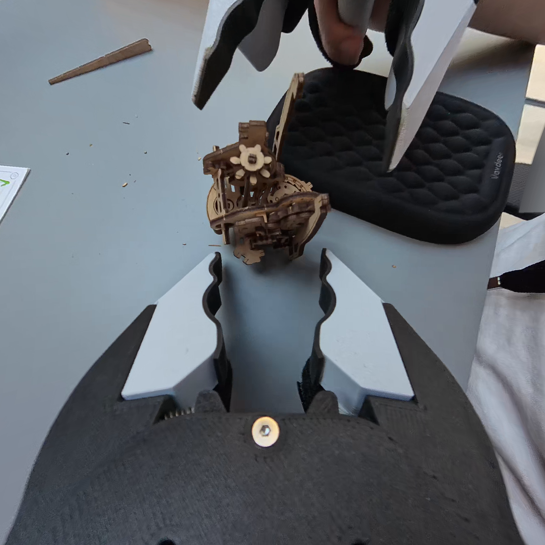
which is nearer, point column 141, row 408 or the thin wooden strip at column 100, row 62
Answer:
point column 141, row 408
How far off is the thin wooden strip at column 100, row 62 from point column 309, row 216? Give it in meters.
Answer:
0.287 meters
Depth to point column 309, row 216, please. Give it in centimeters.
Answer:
11.0 centimeters
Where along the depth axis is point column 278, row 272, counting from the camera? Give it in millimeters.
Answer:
158 millimeters
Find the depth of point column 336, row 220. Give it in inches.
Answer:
6.7 inches
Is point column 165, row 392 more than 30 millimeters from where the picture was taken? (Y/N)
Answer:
Y
